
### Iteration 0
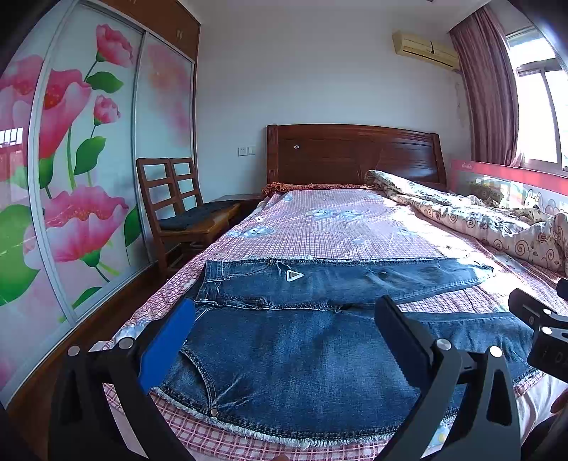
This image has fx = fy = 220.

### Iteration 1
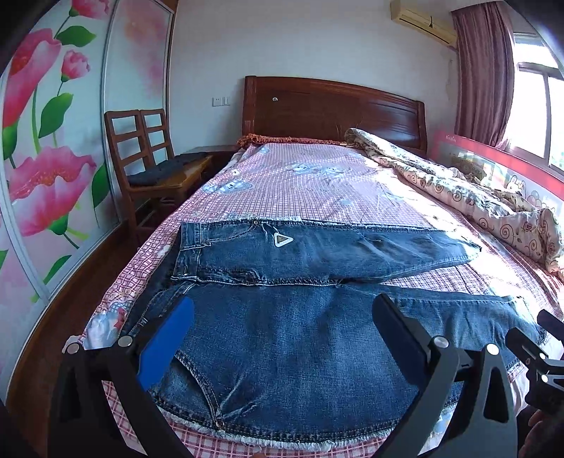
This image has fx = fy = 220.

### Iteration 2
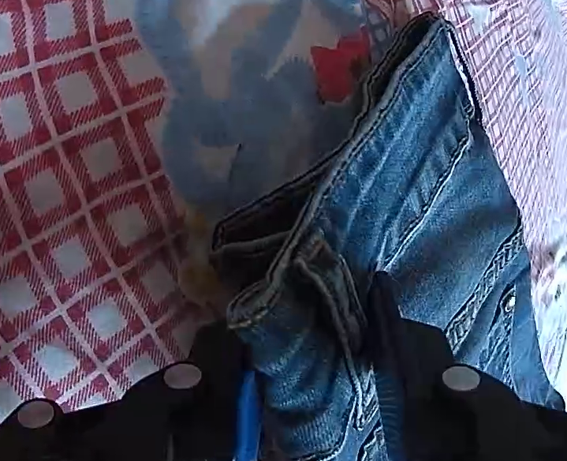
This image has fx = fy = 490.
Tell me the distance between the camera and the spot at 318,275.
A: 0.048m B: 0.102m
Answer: B
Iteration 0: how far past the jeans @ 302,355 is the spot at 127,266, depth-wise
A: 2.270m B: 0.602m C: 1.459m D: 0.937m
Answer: D
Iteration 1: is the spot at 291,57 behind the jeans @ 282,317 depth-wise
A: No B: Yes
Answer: B
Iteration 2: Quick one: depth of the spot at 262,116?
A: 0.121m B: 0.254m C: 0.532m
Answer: A
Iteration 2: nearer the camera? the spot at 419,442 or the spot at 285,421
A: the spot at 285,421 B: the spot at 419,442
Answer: B
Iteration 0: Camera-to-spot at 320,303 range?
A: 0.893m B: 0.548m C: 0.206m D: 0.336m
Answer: D
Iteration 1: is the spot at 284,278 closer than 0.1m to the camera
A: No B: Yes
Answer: A
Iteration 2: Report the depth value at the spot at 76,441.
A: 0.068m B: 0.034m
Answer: A
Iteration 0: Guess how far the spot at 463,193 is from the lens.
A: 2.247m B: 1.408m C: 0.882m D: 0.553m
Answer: B
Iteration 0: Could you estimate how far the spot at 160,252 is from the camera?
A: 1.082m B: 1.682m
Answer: A
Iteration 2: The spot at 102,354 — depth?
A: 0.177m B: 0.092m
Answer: B
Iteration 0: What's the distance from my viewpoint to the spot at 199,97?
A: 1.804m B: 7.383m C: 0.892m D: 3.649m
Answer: A
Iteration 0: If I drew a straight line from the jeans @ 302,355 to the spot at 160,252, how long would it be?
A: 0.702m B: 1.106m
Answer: B
